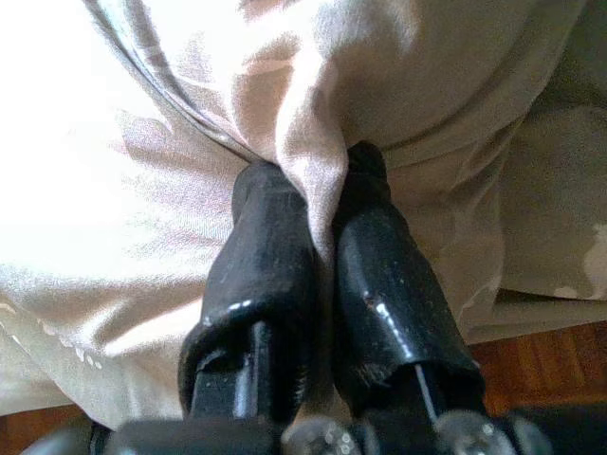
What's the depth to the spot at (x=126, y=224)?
4.1 inches from the camera.
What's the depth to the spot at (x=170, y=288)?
4.0 inches from the camera.
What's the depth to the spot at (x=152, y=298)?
4.1 inches from the camera.
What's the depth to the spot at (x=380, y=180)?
2.7 inches from the camera.
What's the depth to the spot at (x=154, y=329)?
4.2 inches from the camera.
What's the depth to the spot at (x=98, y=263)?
4.2 inches from the camera.
